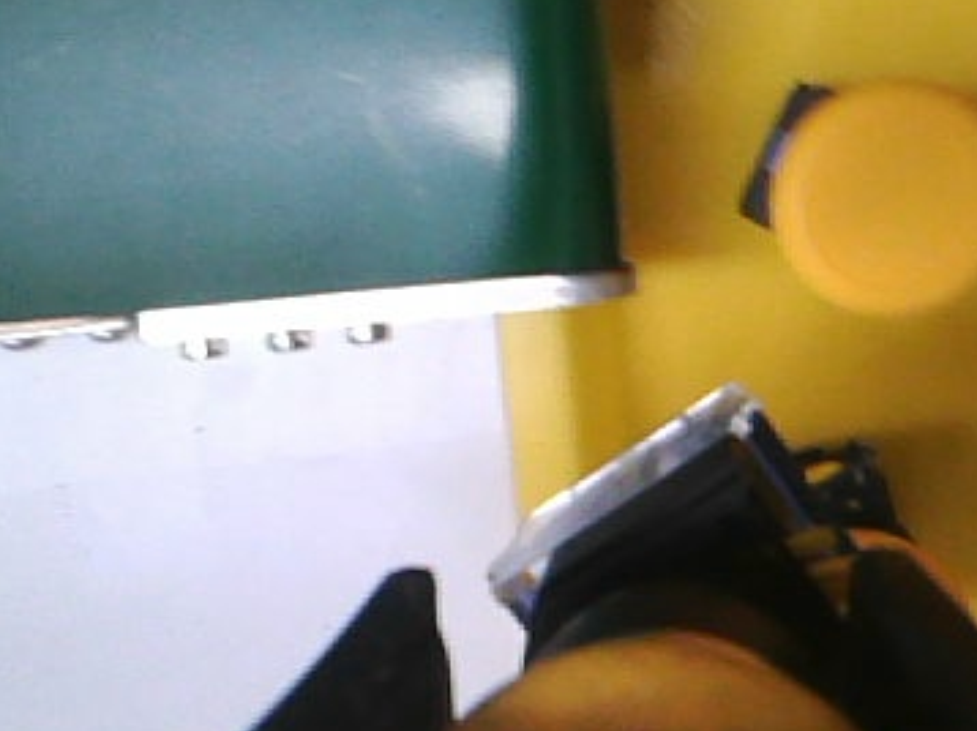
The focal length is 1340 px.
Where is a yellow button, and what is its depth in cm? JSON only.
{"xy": [896, 184], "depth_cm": 20.8}
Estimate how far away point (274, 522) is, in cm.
29.9
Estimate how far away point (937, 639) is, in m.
0.10
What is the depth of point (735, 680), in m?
0.09
